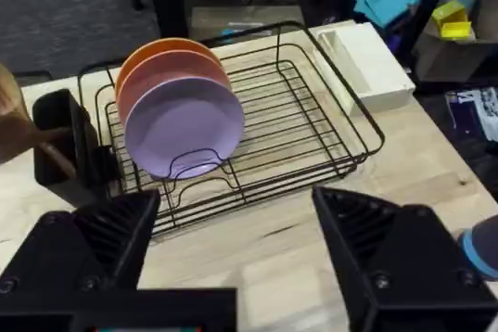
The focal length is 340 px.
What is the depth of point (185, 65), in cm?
49.0
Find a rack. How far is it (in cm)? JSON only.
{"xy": [302, 121], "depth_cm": 61.2}
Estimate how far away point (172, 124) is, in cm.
49.6
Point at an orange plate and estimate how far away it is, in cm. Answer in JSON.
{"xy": [162, 56], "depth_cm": 45.9}
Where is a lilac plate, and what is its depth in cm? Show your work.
Location: (185, 125)
Endpoints: (124, 127), (243, 127)
Span in pixels = 243 − 124 = 119 px
True span ≈ 17.4 cm
Depth = focal length × true span ÷ span in pixels = 340 × 17.4 ÷ 119 = 49.7 cm
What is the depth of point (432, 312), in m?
0.10
